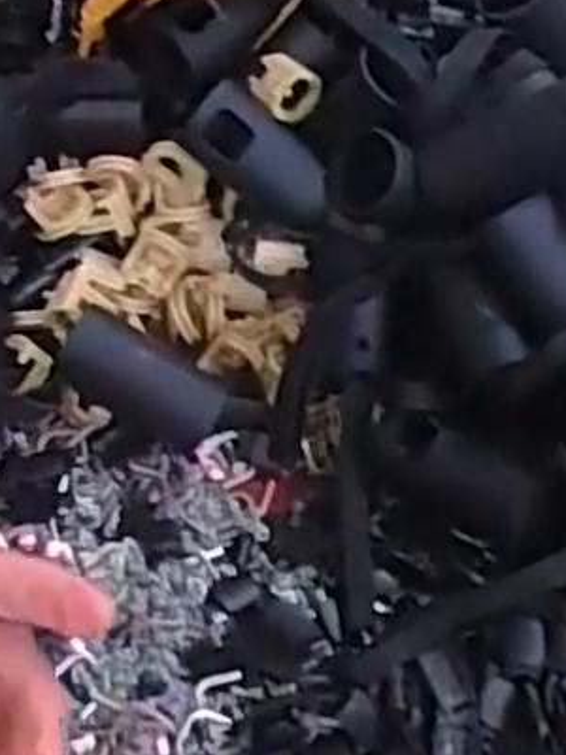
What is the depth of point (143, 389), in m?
0.427
